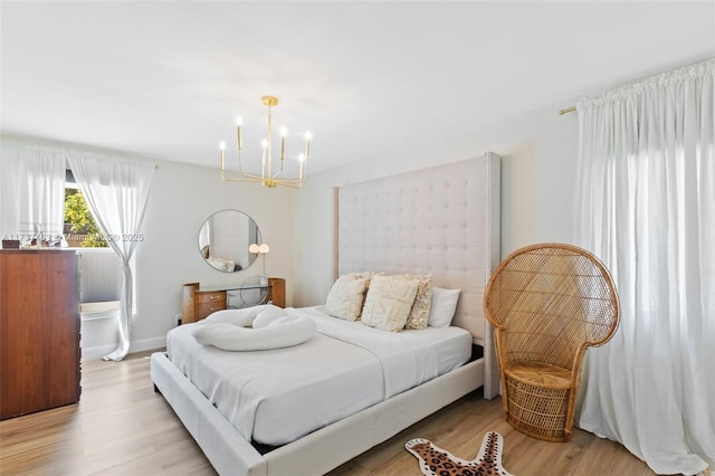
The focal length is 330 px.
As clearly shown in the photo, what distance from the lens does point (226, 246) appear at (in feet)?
15.3

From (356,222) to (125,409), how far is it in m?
2.82

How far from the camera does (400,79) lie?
85.8 inches

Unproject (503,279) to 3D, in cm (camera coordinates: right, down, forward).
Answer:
(119, 34, 267)

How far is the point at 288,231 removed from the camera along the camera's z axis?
535 centimetres

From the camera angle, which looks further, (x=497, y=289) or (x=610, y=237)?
(x=497, y=289)

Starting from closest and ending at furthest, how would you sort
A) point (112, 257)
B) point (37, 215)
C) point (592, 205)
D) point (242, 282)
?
point (592, 205) → point (37, 215) → point (112, 257) → point (242, 282)

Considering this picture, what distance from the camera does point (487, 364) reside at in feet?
9.01

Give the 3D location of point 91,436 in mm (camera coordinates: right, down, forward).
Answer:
(-1785, 1328, 2195)

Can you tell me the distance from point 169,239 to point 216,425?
311 centimetres

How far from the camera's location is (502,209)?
2898mm

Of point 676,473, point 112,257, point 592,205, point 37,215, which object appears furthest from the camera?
point 112,257

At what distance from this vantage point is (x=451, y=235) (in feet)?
10.2

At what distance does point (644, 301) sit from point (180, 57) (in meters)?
3.21

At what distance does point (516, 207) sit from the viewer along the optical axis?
2.80 m

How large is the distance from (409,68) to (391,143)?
1.53 meters

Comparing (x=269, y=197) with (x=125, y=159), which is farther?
(x=269, y=197)

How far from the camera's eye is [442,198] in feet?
10.4

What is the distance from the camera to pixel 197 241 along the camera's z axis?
4.42 meters

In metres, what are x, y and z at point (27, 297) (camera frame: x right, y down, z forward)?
(-2.58, 0.47, 2.57)

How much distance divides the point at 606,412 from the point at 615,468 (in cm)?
37

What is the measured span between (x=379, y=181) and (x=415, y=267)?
43.4 inches

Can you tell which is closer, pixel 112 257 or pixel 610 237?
pixel 610 237
